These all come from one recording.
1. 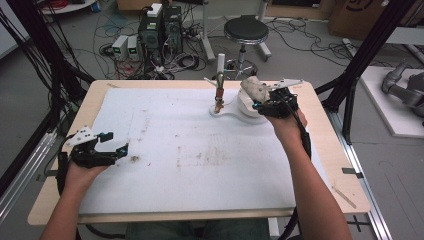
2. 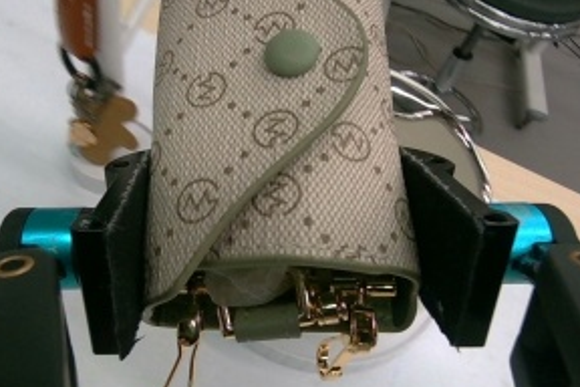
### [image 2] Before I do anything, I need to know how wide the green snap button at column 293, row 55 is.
approx. 0.011 m

